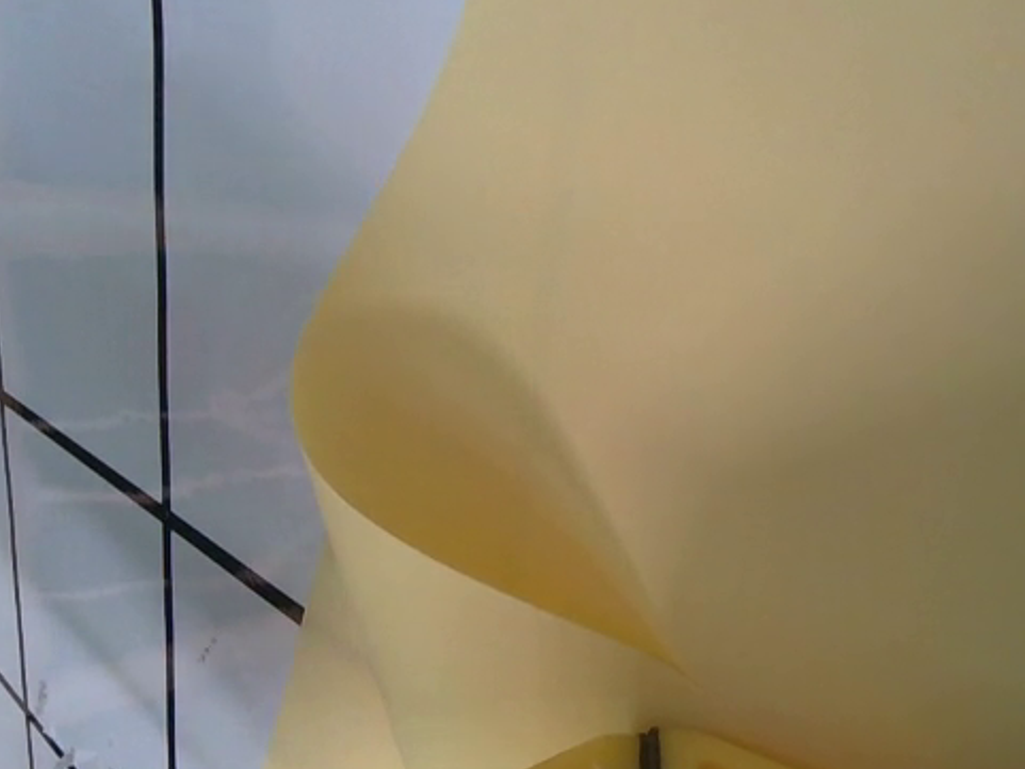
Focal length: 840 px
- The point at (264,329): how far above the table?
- 0.0 centimeters
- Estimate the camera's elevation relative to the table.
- 7.0 centimeters
